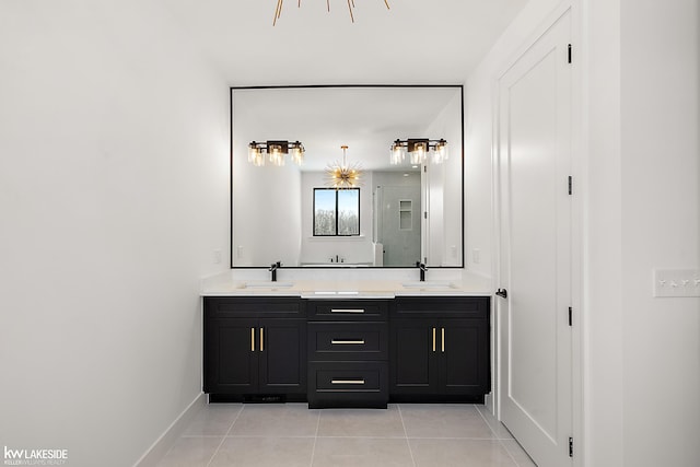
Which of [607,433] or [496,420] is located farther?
[496,420]

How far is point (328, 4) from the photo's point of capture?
2258 millimetres

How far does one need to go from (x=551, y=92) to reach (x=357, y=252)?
203 cm

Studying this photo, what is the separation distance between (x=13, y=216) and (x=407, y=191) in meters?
2.82

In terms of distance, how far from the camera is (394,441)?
253cm

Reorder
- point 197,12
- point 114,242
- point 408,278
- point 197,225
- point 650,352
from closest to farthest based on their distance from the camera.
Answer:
point 650,352
point 114,242
point 197,12
point 197,225
point 408,278

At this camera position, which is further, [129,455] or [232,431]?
[232,431]

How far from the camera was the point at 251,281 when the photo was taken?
3.60 meters

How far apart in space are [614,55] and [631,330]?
3.52 feet

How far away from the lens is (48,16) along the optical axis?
1.48 m

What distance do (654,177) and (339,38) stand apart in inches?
80.9

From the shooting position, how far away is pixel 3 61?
4.24ft

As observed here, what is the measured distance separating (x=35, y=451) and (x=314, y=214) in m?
2.50

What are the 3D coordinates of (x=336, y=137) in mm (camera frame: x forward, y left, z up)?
(3631, 122, 857)

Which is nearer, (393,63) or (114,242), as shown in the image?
(114,242)

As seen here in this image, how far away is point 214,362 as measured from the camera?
3041 millimetres

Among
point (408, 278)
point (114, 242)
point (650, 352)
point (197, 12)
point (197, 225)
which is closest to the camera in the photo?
point (650, 352)

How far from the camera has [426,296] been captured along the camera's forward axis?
305 cm

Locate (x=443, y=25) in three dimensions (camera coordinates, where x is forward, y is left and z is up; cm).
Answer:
(261, -60, 133)

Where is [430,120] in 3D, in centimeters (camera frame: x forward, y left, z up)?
(360, -71, 99)

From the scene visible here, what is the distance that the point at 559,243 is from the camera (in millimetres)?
2012

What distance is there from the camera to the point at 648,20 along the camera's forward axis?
1.55 meters
